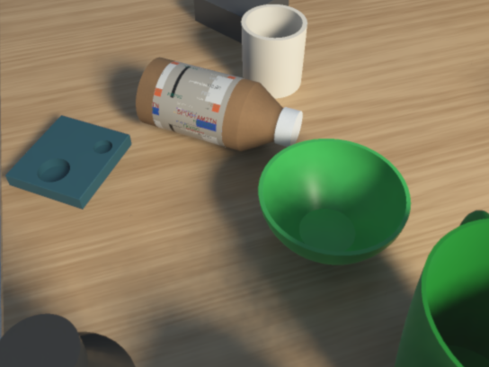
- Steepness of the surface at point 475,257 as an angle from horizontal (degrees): 88
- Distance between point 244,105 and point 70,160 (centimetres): 14
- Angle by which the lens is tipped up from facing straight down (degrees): 41
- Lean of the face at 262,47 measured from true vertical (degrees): 1
